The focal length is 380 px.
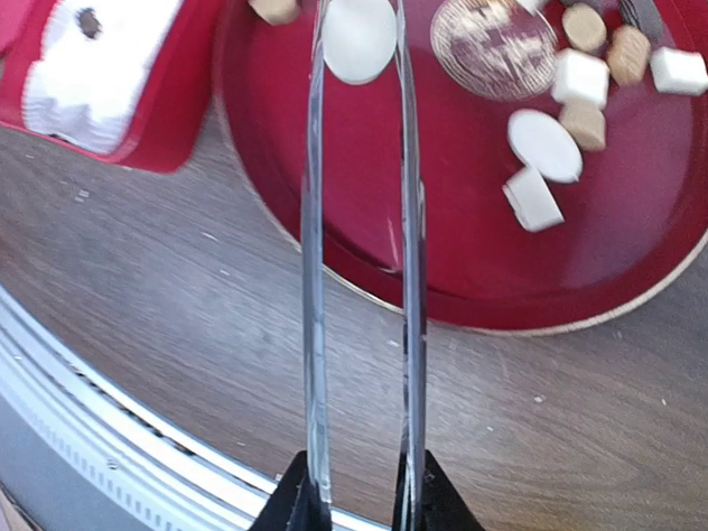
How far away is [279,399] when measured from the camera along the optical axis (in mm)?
213

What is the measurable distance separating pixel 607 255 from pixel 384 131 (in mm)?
135

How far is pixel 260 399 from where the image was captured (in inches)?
8.48

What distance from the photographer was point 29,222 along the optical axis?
0.25 m

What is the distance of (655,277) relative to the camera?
0.483ft

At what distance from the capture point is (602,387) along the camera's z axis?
0.579 ft

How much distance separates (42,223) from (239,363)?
0.721ft

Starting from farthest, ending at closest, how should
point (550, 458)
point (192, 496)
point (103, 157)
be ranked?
point (192, 496), point (550, 458), point (103, 157)

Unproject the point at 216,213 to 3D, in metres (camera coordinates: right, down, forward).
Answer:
(-0.080, -0.030, 0.212)

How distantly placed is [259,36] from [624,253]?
24.0 cm

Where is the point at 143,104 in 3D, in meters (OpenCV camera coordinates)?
(-0.104, -0.079, 0.157)

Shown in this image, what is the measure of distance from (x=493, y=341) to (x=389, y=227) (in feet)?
0.26

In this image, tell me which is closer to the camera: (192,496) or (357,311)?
(357,311)

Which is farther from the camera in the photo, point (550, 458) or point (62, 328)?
point (62, 328)

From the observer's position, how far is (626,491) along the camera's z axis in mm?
175

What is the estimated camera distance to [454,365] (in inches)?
7.58

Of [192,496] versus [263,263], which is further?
[192,496]

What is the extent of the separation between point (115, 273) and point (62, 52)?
185 millimetres

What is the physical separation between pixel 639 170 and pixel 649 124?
0.03 metres

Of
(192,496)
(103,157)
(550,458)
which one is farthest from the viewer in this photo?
(192,496)

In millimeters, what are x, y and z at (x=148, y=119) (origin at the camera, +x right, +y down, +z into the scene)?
(-104, -73, 163)

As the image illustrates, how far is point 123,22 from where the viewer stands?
0.653 feet

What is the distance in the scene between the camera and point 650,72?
154mm
